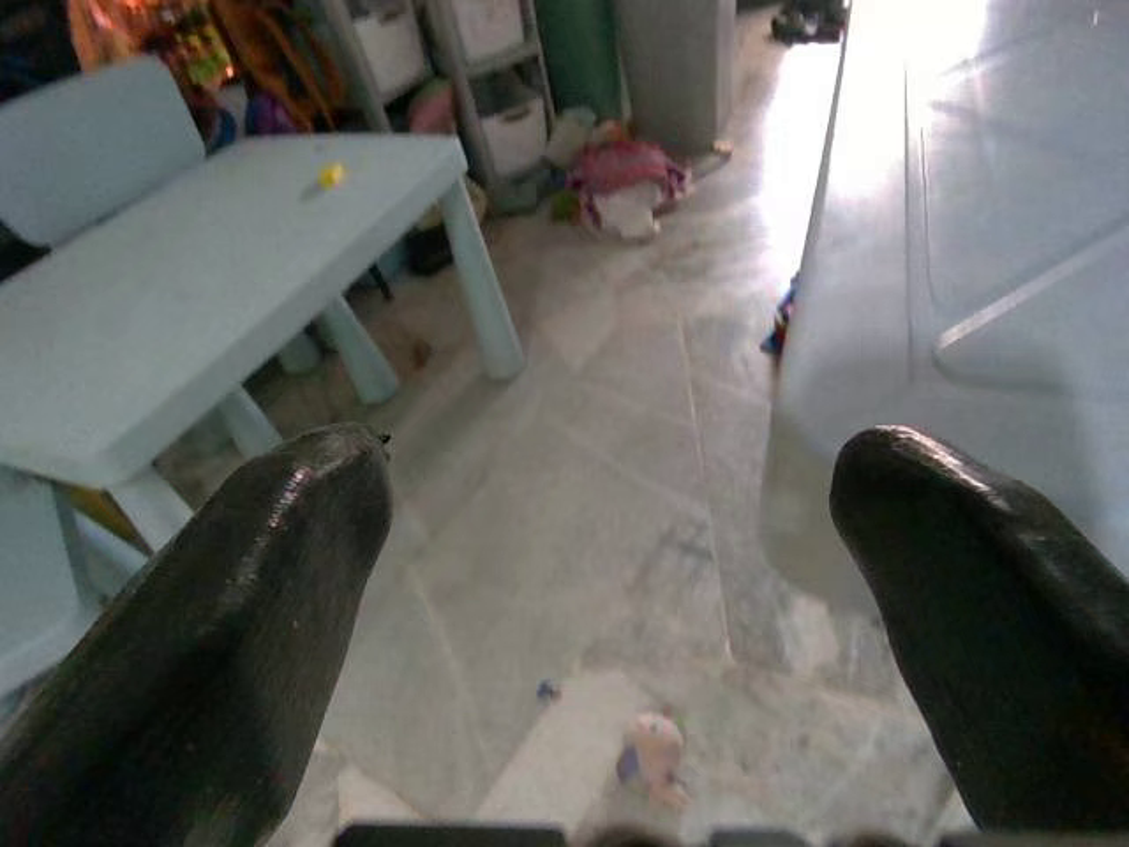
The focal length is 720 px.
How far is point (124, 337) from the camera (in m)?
0.843
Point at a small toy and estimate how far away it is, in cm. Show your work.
Position in the image: (653, 740)
Edges: (617, 765), (679, 759)
Span in the image = sqrt((679 - 617)**2 + (765 - 759)**2) = 62 px
Actual span ~ 7.2 cm
Depth = focal length * actual span / span in the image = 720 * 7.2 / 62 = 83.6 cm
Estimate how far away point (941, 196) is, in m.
0.229
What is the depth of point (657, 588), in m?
0.999
